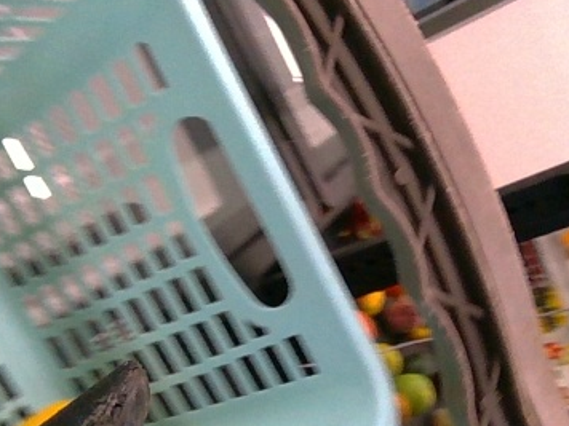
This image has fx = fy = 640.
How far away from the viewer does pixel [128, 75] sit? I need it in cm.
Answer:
33.1 cm
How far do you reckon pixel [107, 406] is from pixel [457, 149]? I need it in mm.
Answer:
70 mm
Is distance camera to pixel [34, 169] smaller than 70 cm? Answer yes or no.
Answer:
yes
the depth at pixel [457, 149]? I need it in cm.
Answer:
11.1 cm
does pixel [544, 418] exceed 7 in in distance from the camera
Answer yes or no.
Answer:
no
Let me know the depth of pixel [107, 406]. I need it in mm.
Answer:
86 mm
